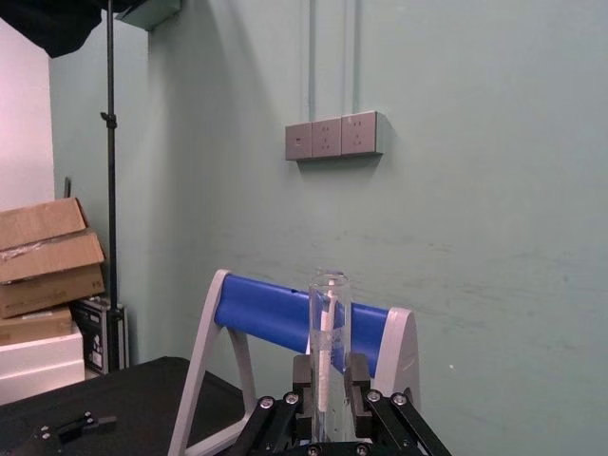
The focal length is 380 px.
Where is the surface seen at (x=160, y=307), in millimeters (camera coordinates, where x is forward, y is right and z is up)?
(1516, -600, -298)

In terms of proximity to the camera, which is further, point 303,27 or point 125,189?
point 125,189

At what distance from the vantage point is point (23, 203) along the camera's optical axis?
2.26 metres

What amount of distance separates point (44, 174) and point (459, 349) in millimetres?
2588

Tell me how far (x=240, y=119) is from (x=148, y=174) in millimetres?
607

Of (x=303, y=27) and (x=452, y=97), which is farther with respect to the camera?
(x=303, y=27)

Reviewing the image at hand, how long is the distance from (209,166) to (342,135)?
22.39 inches

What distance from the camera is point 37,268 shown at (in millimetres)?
1566

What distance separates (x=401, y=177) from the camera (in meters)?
0.79

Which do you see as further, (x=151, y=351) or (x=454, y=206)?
(x=151, y=351)

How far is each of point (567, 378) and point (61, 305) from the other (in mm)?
1919

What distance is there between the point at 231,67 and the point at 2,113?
1.84 m

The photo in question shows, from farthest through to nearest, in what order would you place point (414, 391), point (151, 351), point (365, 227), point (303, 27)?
point (151, 351) → point (303, 27) → point (365, 227) → point (414, 391)

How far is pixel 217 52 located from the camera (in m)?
1.18

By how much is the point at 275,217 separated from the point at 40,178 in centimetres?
204.2

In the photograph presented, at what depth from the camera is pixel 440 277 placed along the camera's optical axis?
0.75 m

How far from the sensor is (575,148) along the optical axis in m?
0.59

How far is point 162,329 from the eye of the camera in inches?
59.61

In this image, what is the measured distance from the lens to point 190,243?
52.73 inches

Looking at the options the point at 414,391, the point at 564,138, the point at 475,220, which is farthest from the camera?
the point at 475,220

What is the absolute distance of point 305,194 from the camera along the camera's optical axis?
97.3 centimetres

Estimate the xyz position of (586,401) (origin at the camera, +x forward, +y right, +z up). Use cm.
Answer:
(59.9, 45.0, -27.1)

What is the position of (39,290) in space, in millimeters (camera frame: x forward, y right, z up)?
(1612, -1167, -245)
